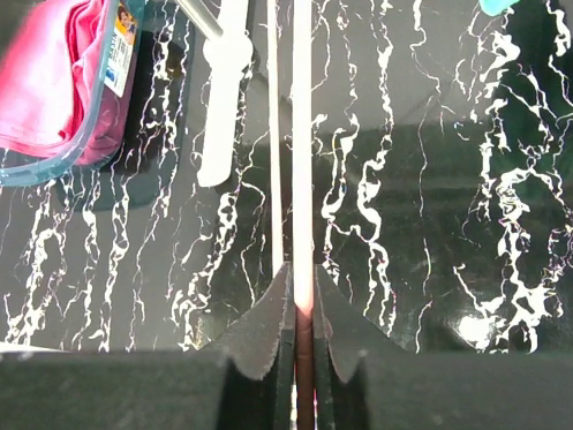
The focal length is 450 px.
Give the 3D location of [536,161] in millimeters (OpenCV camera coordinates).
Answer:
(235, -50, 411)

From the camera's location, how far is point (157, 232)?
22.49 inches

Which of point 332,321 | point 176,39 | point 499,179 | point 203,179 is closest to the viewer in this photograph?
point 332,321

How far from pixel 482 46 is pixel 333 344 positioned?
47.2 centimetres

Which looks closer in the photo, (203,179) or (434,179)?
(434,179)

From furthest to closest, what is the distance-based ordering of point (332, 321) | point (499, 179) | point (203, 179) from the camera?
point (203, 179), point (499, 179), point (332, 321)

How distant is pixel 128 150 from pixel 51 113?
0.418 feet

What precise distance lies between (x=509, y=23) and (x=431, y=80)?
0.316 ft

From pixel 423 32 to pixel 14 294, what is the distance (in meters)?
0.64

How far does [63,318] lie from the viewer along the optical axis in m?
0.60

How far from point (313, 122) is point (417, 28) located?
158 mm

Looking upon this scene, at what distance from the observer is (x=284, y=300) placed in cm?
10.8

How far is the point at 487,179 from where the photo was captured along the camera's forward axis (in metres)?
0.43

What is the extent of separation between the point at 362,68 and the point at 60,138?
0.41m

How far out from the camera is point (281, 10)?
583mm

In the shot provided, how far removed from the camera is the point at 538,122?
0.42 metres

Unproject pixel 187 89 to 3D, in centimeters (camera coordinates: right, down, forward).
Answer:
(-13.3, -16.9, 61.4)

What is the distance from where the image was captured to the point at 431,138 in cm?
45.8

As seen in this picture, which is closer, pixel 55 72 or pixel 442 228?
pixel 442 228

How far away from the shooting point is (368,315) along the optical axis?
1.443 ft

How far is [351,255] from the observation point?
462 millimetres

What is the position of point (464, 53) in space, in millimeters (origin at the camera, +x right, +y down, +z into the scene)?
(188, -171, 468)
